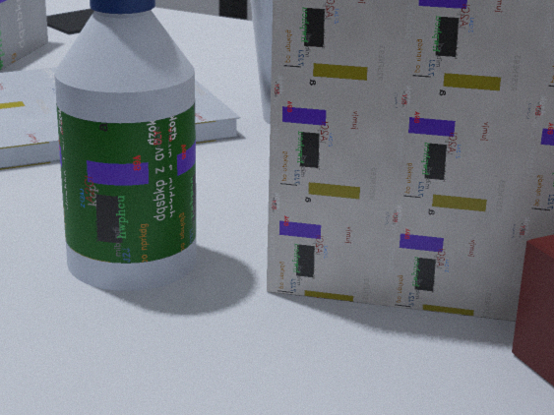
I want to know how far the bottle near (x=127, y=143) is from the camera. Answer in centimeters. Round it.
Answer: 47
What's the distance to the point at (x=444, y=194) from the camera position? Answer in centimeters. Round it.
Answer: 47
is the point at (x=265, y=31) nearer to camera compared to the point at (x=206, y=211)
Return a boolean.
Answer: false
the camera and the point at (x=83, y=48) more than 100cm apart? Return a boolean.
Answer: false
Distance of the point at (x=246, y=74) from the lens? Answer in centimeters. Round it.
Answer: 83
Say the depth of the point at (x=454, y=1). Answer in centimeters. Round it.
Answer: 43
